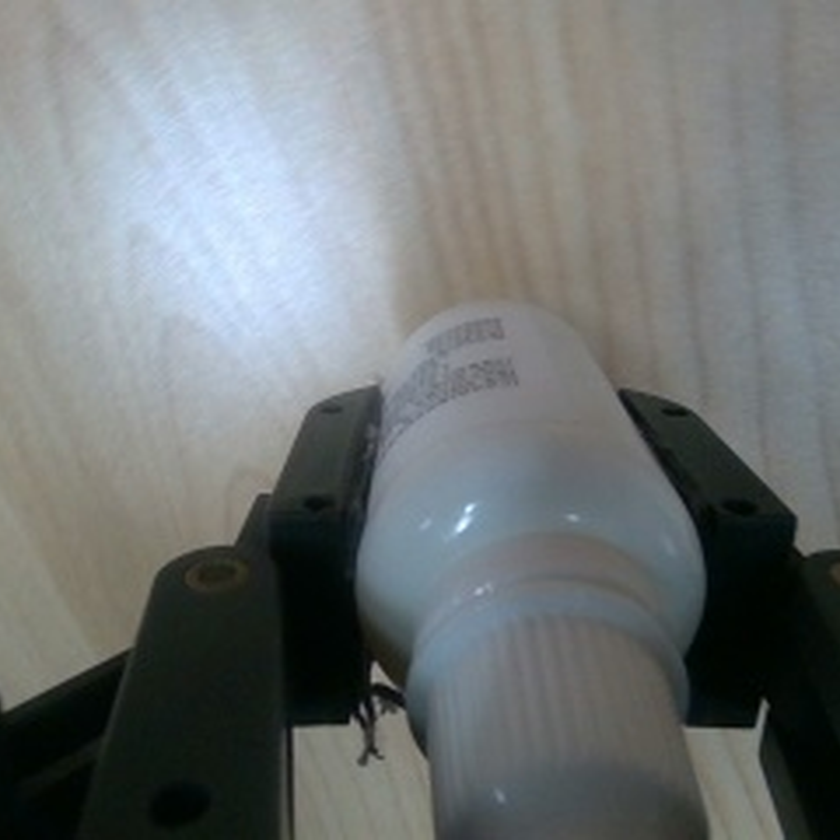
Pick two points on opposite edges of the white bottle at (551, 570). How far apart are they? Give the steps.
Actual span: about 3.3 cm
Edge pixels: (358, 573), (701, 568)
Apparent span = sqrt((701 - 358)^2 + (573 - 568)^2) = 343 px
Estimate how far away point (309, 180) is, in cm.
11.7
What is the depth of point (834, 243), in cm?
11.6
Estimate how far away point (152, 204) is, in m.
0.120
